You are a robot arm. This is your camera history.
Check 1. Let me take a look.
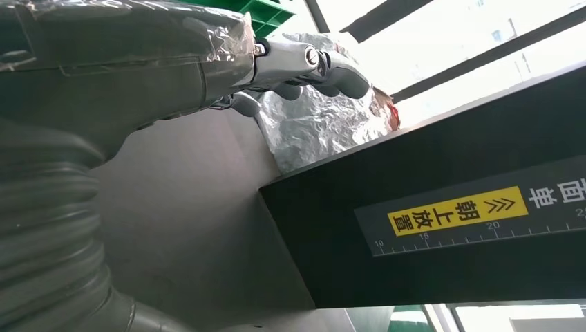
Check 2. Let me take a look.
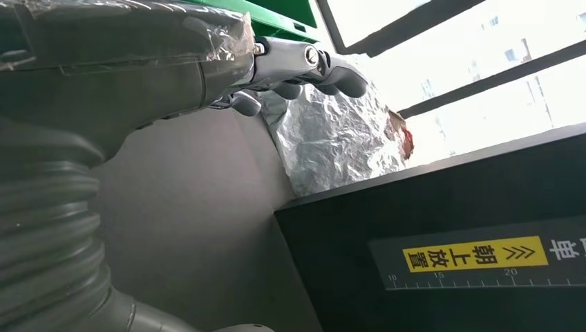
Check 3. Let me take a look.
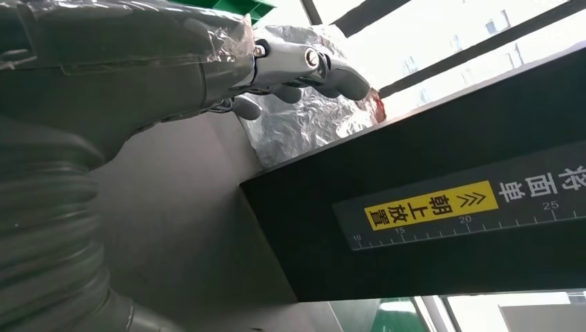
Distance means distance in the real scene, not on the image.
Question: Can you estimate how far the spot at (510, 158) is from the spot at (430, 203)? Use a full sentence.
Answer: The straight-line distance between the spot at (430, 203) and the spot at (510, 158) is 2.3 inches.

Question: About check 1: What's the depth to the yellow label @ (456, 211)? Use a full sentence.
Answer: The camera sees the yellow label @ (456, 211) at a depth of 8.8 inches.

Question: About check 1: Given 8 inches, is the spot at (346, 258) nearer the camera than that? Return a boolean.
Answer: False

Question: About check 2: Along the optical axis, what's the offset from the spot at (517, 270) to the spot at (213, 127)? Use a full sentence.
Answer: How much farther the spot at (213, 127) is than the spot at (517, 270) from the camera: 3.1 inches.

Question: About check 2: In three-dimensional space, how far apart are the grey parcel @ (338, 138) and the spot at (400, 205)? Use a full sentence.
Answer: Taking depth into account, the grey parcel @ (338, 138) and the spot at (400, 205) are 6.7 inches apart.

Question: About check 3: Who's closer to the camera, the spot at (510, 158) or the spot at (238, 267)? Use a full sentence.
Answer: For the spot at (510, 158) versus the spot at (238, 267), closer to the camera is the spot at (510, 158).

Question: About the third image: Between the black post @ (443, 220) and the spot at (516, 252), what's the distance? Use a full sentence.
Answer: The spot at (516, 252) lies at a distance from the black post @ (443, 220) of about 2.0 inches.

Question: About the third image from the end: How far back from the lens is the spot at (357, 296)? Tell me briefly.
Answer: The spot at (357, 296) sits 11.5 inches from the camera.

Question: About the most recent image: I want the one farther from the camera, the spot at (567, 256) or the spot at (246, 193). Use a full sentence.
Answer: Between the spot at (567, 256) and the spot at (246, 193), the more distant from the lens is the spot at (246, 193).

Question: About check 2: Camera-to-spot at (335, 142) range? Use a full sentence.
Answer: The spot at (335, 142) appears at a camera distance of 15.5 inches.

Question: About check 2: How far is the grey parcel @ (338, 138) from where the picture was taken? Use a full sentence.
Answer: Measured from the camera, the grey parcel @ (338, 138) is 15.7 inches away.

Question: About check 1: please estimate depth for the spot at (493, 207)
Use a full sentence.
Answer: The spot at (493, 207) lies at roughly 8.2 inches from the camera.

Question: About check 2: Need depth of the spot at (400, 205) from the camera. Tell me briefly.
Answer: The scene depth at the spot at (400, 205) is 9.6 inches.

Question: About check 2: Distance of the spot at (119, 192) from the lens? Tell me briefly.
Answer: The spot at (119, 192) sits 7.9 inches from the camera.

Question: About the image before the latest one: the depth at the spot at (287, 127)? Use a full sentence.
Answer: Relative to the camera, the spot at (287, 127) sits at a depth of 14.8 inches.

